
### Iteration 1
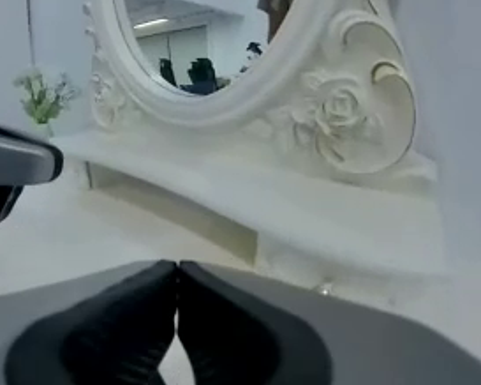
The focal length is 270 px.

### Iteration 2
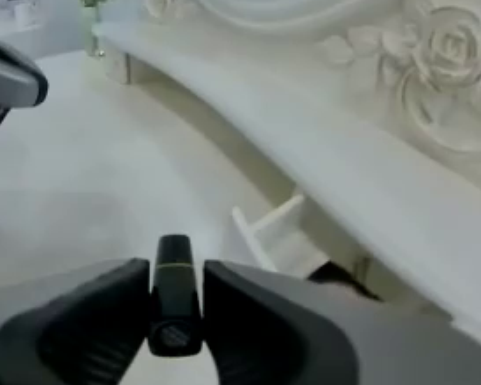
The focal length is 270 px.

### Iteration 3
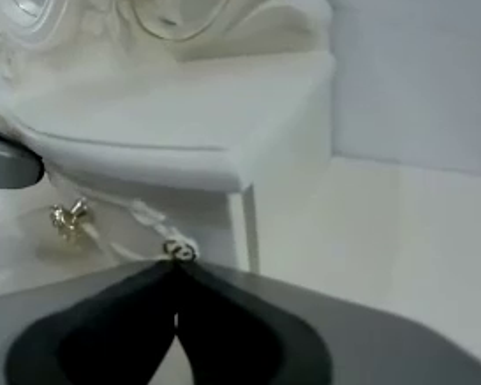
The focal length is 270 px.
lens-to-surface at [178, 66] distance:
18.0 centimetres
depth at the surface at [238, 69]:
14.4 centimetres
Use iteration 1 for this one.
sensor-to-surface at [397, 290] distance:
23.5 centimetres
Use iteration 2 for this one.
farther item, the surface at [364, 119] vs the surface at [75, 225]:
The surface at [364, 119]
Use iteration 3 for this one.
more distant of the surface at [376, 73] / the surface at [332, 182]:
The surface at [332, 182]
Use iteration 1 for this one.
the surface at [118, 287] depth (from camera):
8.5 centimetres
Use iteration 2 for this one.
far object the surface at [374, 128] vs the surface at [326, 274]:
The surface at [374, 128]
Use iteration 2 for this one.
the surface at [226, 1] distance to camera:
31.2 centimetres
